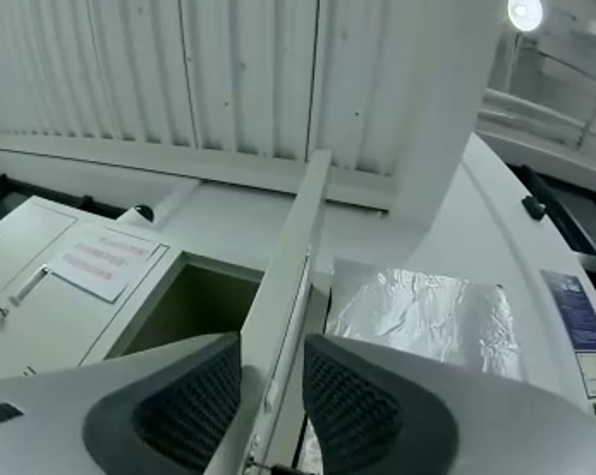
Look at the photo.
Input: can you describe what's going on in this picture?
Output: a gripper with two dark, textured finger pads is closing in around a long pale bar in a mostly white room. there's a white cabinet-like box with an open compartment on the left, and ribbed white panels run along the top. some shiny crinkled material and a blue poster or label can be seen on the right.
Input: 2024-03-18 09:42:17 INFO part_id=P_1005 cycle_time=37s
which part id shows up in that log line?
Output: the part id is P_1005.
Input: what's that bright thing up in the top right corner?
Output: it's a round light that's switched on.
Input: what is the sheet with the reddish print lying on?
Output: it's on the white cabinet-like box on the left.
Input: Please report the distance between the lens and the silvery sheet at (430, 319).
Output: Somewhere near 50.2 centimeters.
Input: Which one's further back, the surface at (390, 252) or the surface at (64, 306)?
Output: The surface at (390, 252), by depth.
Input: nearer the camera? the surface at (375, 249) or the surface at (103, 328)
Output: The surface at (103, 328) is the nearer one.
